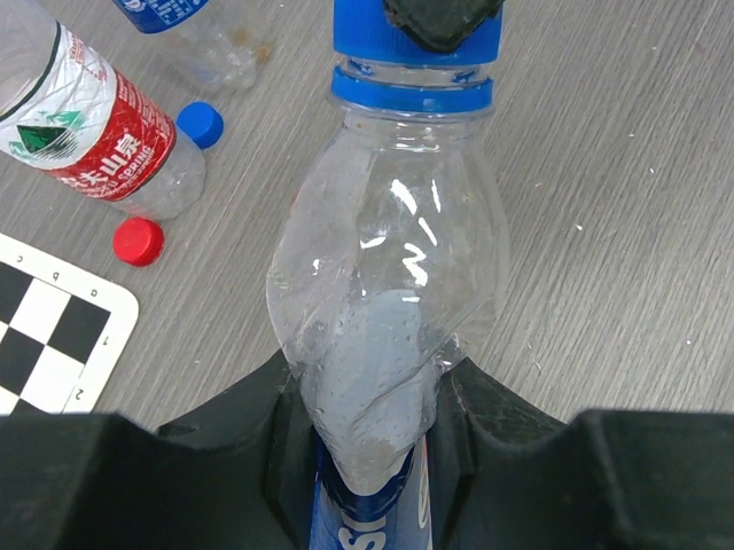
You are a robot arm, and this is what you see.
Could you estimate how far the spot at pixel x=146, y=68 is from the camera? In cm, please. Its depth is about 37.4 centimeters.
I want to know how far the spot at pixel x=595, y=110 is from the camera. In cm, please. The spot at pixel x=595, y=110 sits about 27.8 centimeters away.
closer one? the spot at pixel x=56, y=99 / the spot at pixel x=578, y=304 The spot at pixel x=56, y=99.
